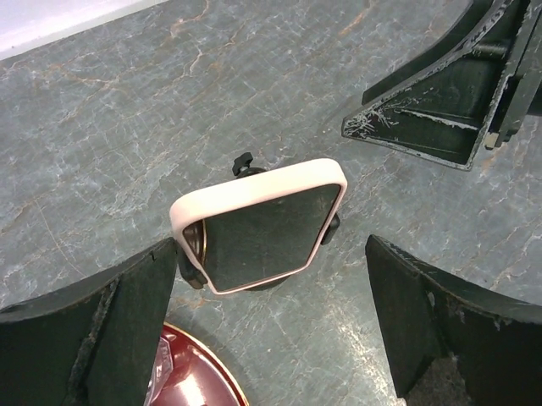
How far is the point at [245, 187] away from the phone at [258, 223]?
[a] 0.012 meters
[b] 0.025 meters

b

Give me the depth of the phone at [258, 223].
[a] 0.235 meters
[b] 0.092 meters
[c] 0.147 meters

c

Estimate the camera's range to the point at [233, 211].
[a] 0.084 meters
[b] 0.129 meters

b

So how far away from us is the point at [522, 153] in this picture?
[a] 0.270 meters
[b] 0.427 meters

b

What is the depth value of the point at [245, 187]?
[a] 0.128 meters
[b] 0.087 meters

a

